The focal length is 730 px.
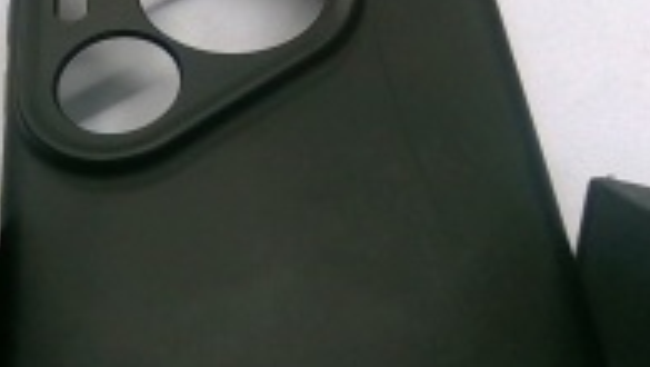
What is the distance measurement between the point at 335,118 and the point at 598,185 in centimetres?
3.2

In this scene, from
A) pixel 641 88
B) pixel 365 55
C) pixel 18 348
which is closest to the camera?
pixel 18 348

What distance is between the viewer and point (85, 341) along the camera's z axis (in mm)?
79

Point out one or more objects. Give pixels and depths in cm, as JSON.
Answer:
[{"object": "black phone case", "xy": [288, 311], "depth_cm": 8.3}]

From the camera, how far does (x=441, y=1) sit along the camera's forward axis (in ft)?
0.345

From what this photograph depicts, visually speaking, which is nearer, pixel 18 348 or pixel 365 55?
pixel 18 348

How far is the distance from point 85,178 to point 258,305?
0.027 metres

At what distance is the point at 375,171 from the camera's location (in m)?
0.092

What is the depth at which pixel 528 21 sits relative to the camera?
13.5 cm

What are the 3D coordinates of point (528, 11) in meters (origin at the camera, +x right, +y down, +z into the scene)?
(0.035, -0.030, 0.136)

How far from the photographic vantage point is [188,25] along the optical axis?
113mm

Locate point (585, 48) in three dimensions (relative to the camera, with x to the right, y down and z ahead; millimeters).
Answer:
(44, -23, 134)

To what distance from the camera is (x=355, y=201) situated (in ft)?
0.296

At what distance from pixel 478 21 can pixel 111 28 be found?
5.0cm

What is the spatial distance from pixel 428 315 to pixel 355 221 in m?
0.014

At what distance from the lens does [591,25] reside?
136 millimetres

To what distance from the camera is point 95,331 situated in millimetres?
80

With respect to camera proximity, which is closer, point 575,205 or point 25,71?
point 25,71
